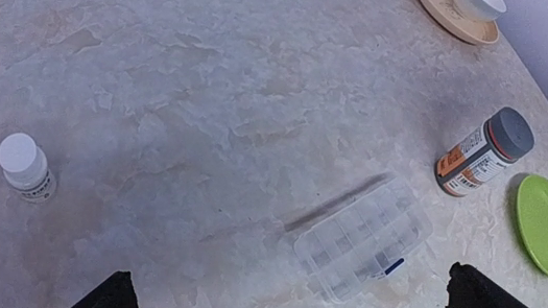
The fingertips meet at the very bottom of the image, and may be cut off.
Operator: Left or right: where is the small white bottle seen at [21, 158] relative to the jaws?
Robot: left
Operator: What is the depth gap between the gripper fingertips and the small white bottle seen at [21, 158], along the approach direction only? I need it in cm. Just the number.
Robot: 10
